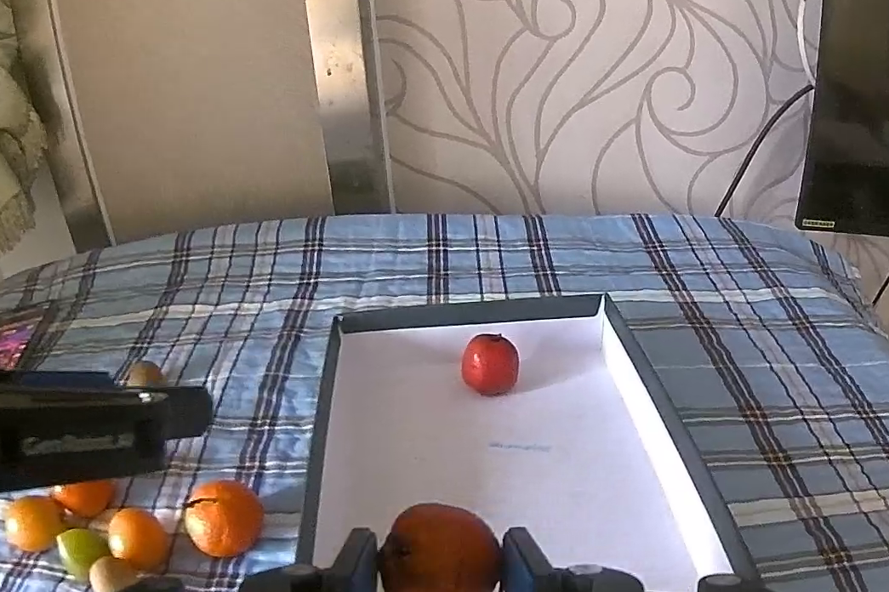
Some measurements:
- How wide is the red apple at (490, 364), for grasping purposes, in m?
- Approx. 0.033 m
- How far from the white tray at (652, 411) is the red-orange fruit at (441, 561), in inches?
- Approx. 8.5 in
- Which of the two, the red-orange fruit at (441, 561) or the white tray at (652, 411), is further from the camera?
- The white tray
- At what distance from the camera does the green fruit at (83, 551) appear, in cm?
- Approx. 27.0 cm
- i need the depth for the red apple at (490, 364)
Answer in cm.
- Approx. 35.8 cm
